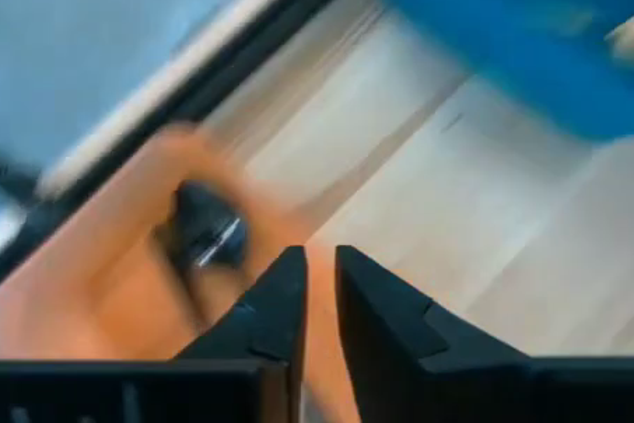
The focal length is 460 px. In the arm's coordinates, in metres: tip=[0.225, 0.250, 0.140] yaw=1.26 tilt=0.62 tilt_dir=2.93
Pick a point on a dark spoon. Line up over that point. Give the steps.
Dark spoon: pixel (206, 234)
Going straight down, the gripper lands at: (321, 293)
Gap right in the image ≈ -0.064 m
Gap up in the image ≈ 0.033 m
Image right, in the arm's axes = (cos(yaw), sin(yaw)) = (cos(1.26), sin(1.26)) = (0.306, 0.952)
Image up, in the arm's axes = (-sin(yaw), cos(yaw)) = (-0.952, 0.306)
Move = gap right · image right + gap up · image up = -0.064 · (0.306, 0.952) + 0.033 · (-0.952, 0.306) = (-0.051, -0.051) m
Target = tip + move = (0.225, 0.250) + (-0.051, -0.051) = (0.174, 0.199) m
Length of the move = √((-0.051)² + (-0.051)²) = 0.072 m
Lined up to begin with (within 0.02 m)? 0.072 ≥ 0.02, so no
